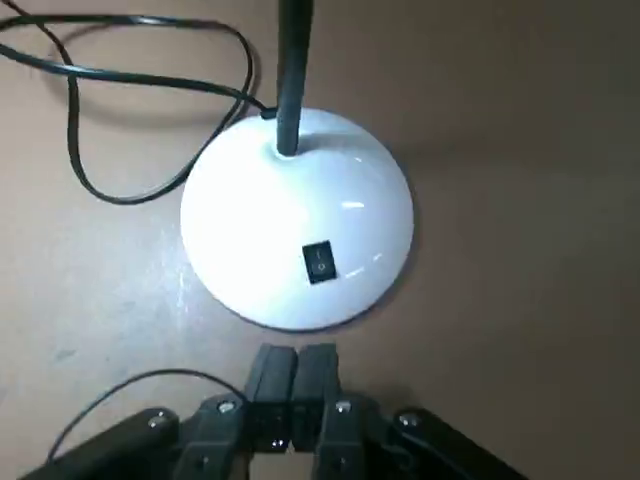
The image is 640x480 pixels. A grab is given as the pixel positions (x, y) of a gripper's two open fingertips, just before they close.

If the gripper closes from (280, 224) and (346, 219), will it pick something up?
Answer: No

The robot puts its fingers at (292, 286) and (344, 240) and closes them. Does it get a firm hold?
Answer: Yes

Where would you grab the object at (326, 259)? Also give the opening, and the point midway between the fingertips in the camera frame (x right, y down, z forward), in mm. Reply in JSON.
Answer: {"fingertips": [[286, 269], [353, 260]], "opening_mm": 37, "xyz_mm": [-2, 12, 215]}

